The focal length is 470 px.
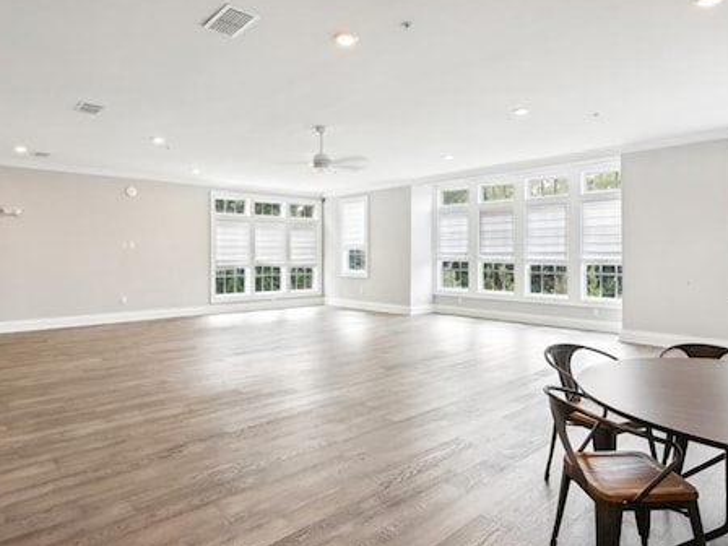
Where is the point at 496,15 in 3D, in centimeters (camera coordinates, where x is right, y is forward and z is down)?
(87, 296, -169)

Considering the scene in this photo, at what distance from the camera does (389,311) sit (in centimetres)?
1034

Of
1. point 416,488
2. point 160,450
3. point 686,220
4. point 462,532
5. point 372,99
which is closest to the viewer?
point 462,532

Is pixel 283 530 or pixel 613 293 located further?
pixel 613 293

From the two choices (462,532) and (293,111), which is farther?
(293,111)

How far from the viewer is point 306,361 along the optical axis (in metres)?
5.81

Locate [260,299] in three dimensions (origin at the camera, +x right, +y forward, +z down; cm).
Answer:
(-236, 1096, 59)

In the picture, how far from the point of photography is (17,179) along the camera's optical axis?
25.6ft

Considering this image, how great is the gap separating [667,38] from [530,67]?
976mm

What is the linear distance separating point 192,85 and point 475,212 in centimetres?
637

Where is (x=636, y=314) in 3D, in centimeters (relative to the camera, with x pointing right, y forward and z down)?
(392, 669, 58)

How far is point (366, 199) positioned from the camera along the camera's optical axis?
35.7ft

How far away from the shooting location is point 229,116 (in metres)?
5.29

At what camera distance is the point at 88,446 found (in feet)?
11.0

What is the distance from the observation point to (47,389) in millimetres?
4696

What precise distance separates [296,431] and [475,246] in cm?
666

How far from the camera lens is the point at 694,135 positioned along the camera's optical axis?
5943 millimetres

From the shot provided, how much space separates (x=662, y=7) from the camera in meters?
2.85

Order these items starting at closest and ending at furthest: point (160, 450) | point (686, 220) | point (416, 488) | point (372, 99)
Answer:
point (416, 488)
point (160, 450)
point (372, 99)
point (686, 220)

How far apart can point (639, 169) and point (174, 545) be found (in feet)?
23.0

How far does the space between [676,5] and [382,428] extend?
348cm

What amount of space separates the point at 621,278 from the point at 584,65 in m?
4.44
